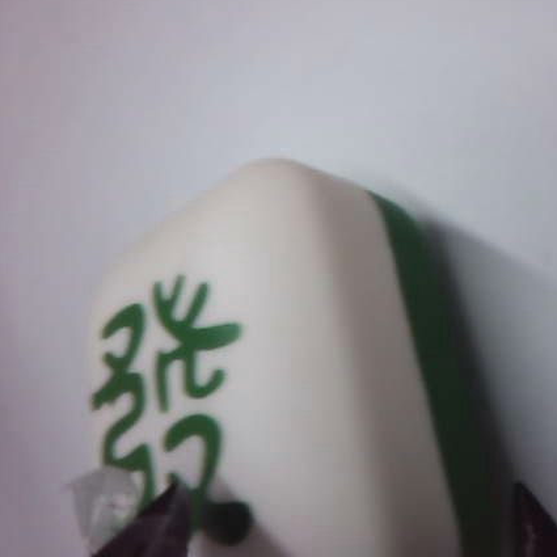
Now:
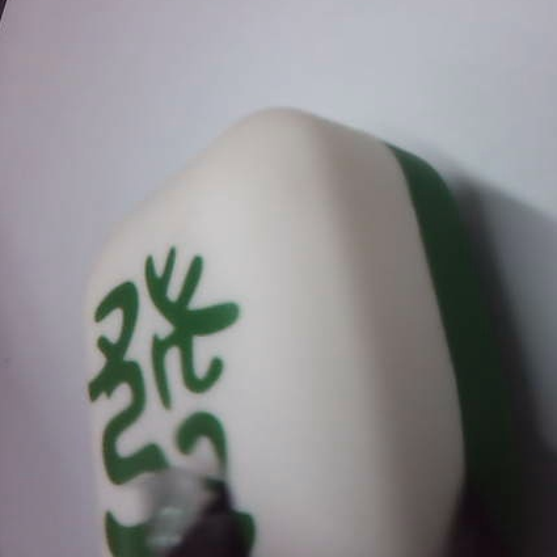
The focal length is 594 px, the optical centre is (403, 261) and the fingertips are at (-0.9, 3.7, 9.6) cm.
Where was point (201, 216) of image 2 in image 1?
[206, 249]
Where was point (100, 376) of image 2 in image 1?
[103, 387]
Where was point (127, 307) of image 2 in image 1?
[134, 326]
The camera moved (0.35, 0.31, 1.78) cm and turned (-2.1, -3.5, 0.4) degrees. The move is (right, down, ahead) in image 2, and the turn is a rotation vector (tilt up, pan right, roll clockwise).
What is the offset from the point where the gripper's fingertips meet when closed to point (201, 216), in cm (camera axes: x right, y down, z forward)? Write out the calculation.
Match in image 1: (206, 249)
Lens distortion: small
Corrected for the turn = (206, 249) rotated by (2.1, 3.5, -0.4) degrees = (245, 229)
Shift in x = 245 − 201 = 44 px
Pixels from centre = 245 − 403 = -158 px
Depth = (focal length × move right − pixels from centre × move ahead) ÷ shift = (594 × 0.35 − (-158) × 1.78) ÷ 44 = (207.9 − (-281.24)) ÷ 44 = 489.14 ÷ 44 = 11.1 cm
Right of the camera = (x − centre x) × depth ÷ focal length = (201 − 403) × 11.1 ÷ 594 = -3.8 cm
Down from the camera = (y − centre y) × depth ÷ focal length = (216 − 261) × 11.1 ÷ 594 = -0.8 cm
Offset = (right, down, depth) − fingertips = (-3.8, -0.8, 11.1) − (-0.9, 3.7, 9.6) = (-2.9, -4.5, 1.5) cm
Is that point where the fingertips would close? no
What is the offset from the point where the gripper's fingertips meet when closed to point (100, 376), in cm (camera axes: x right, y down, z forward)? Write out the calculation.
Match in image 1: (103, 387)
Lens distortion: small
Corrected for the turn = (103, 387) rotated by (2.1, 3.5, -0.4) degrees = (150, 363)
Shift in x = 150 − 100 = 50 px
Pixels from centre = 150 − 403 = -253 px
Depth = (focal length × move right − pixels from centre × move ahead) ÷ shift = (594 × 0.35 − (-253) × 1.78) ÷ 50 = (207.9 − (-450.34)) ÷ 50 = 658.24 ÷ 50 = 13.2 cm
Right of the camera = (x − centre x) × depth ÷ focal length = (100 − 403) × 13.2 ÷ 594 = -6.7 cm
Down from the camera = (y − centre y) × depth ÷ focal length = (376 − 261) × 13.2 ÷ 594 = 2.6 cm
Offset = (right, down, depth) − fingertips = (-6.7, 2.6, 13.2) − (-0.9, 3.7, 9.6) = (-5.8, -1.1, 3.6) cm
Is that point where the fingertips would close? no
